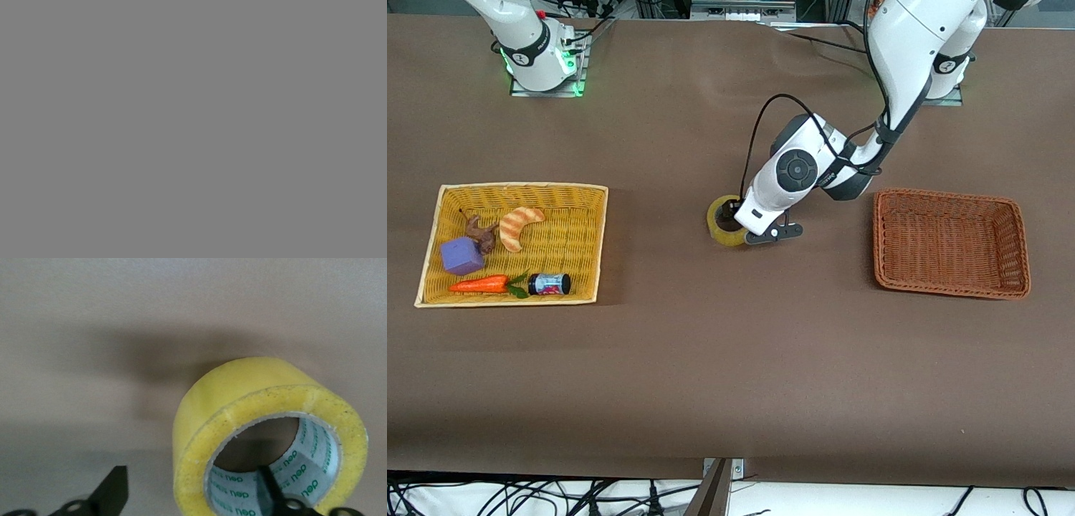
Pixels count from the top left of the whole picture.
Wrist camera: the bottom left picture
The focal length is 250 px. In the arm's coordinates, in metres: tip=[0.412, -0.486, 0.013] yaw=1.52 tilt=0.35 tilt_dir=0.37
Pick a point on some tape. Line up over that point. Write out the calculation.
Tape: at (248, 383)
Going straight down, the gripper lands at: (192, 474)
Error right in the image ≈ 0.029 m
Error up in the image ≈ 0.071 m
Image right, in the arm's axes = (cos(yaw), sin(yaw)) = (cos(1.52), sin(1.52)) = (0.051, 0.999)
Image up, in the arm's axes = (-sin(yaw), cos(yaw)) = (-0.999, 0.051)
Move = error right × image right + error up × image up = 0.029 × (0.051, 0.999) + 0.071 × (-0.999, 0.051) = (-0.069, 0.033) m
Target = tip + move = (0.412, -0.486) + (-0.069, 0.033) = (0.343, -0.453) m
Length of the move = √((-0.069)² + 0.033²) = 0.076 m
Lined up before moving (within 0.02 m)? 0.076 ≥ 0.02, so no
